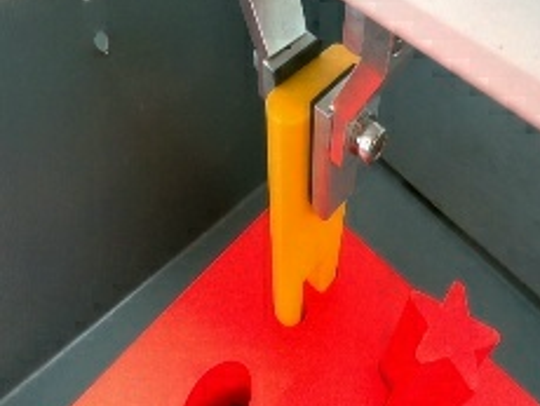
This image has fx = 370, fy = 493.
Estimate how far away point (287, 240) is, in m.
0.155
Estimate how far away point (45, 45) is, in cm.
17.8
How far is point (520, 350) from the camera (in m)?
0.250
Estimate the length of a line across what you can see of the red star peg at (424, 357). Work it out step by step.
Real span ≈ 4.0 cm
Edges: (392, 341), (474, 382)
Span in the image = √((474 − 392)² + (382 − 341)²) = 92 px
